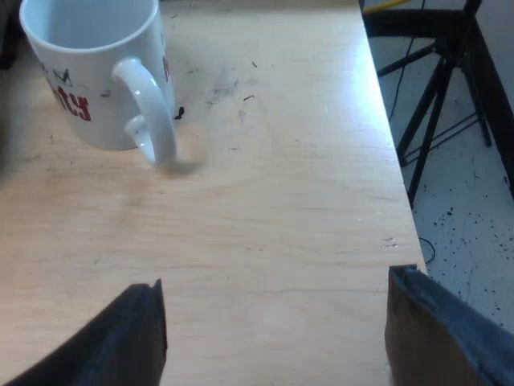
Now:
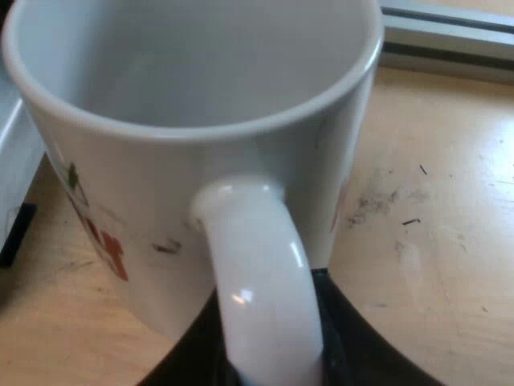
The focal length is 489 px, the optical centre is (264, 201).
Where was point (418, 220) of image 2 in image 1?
[253, 96]
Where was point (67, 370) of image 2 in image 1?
[39, 215]
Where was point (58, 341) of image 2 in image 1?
[29, 201]
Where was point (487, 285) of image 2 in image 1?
[298, 126]
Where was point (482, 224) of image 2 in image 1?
[293, 92]
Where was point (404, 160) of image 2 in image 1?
[241, 60]
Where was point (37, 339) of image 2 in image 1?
[15, 202]
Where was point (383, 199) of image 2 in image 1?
[229, 87]
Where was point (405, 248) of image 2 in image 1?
[245, 114]
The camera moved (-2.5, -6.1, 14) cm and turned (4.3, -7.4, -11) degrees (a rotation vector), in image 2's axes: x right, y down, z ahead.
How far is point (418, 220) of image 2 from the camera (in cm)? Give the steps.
Same point in image 1: (253, 96)
Lens distortion: small
With the camera's turn undone = (253, 96) rotated by (-4.3, 7.4, 11) degrees = (332, 139)
Disparity in x = 332 - 418 = -86 px
Pixels from centre = 332 - 264 = 68 px
Depth = (focal length * move right - pixels from centre * move ahead) / disparity = (489 * (-2.5) - 68 * 14) / (-86) = (-1222.5 - 952) / (-86) = -2174.5 / (-86) = 25.3 cm
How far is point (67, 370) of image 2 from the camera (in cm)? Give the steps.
Same point in image 1: (39, 215)
Lens distortion: small
With the camera's turn undone = (39, 215) rotated by (-4.3, 7.4, 11) degrees = (109, 215)
Disparity in y = 215 - 370 = -155 px
Pixels from centre = 215 - 201 = 14 px
Depth = (focal length * move down - pixels from centre * move ahead) / disparity = (489 * (-6.1) - 14 * 14) / (-155) = (-2982.9 - 196) / (-155) = -3178.9 / (-155) = 20.5 cm
